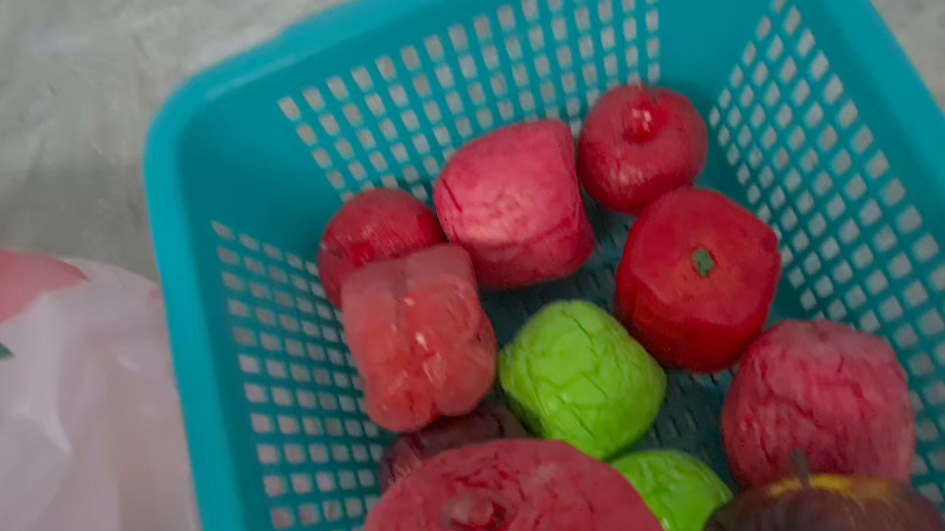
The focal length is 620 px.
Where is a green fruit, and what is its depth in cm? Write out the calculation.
Position in the image: (582, 383)
Edges: (524, 325), (637, 439)
Size in pixels = √((637 − 524)² + (439 − 325)²) = 161 px
True size ≈ 6.4 cm
Depth = focal length × true size / size in pixels = 620 × 6.4 / 161 = 24.6 cm
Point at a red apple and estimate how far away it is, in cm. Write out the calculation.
Position in the image: (644, 138)
Edges: (579, 149), (707, 149)
Size in pixels = 707 − 579 = 128 px
True size ≈ 5.9 cm
Depth = focal length × true size / size in pixels = 620 × 5.9 / 128 = 28.6 cm
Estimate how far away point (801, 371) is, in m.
0.228
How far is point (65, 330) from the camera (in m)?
0.218
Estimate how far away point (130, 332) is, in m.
0.233
